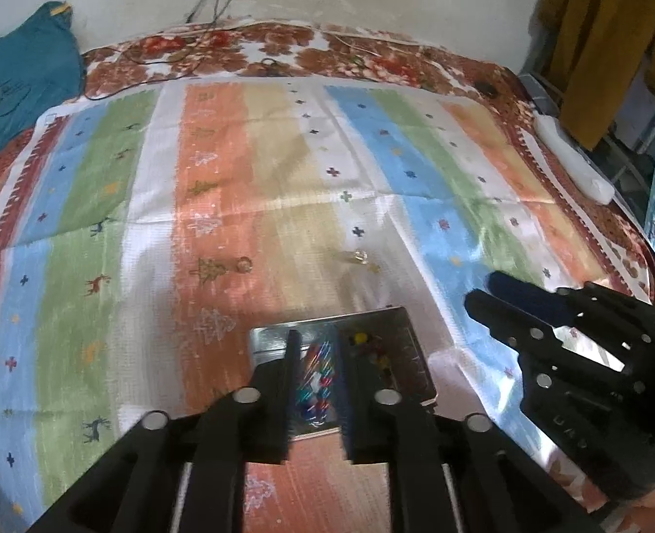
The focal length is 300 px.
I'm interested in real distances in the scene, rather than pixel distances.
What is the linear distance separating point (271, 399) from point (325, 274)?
26.5 cm

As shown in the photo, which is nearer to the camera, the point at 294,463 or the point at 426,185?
the point at 294,463

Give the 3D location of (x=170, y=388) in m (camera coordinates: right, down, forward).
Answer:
(-0.142, 0.111, 0.229)

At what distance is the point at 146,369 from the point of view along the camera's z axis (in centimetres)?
23.2

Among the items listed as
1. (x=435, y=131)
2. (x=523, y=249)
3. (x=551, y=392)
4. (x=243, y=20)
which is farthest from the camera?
(x=243, y=20)

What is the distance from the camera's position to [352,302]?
12.90 inches

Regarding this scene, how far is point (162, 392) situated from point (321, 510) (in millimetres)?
176

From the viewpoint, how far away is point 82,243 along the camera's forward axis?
0.283 m

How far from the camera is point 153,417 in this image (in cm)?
6.1

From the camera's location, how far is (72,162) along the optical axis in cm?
35.2

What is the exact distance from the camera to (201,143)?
42.1cm

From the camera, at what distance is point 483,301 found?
14.1 cm

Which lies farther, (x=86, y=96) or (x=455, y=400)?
(x=86, y=96)

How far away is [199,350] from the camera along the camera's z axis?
0.846ft

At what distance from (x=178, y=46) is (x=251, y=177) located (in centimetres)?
63.3

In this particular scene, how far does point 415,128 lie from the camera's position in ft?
1.926

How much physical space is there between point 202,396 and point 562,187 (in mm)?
964

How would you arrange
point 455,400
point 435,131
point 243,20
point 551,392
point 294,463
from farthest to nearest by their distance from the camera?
point 243,20, point 435,131, point 455,400, point 294,463, point 551,392

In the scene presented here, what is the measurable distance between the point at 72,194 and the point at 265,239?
0.318 meters

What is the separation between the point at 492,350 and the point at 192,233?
395mm

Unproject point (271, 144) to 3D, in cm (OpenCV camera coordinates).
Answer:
(-8.9, -19.6, 44.9)

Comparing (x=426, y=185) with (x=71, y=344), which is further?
(x=426, y=185)

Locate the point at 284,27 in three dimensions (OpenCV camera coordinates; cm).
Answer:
(-12.2, -72.4, 68.8)
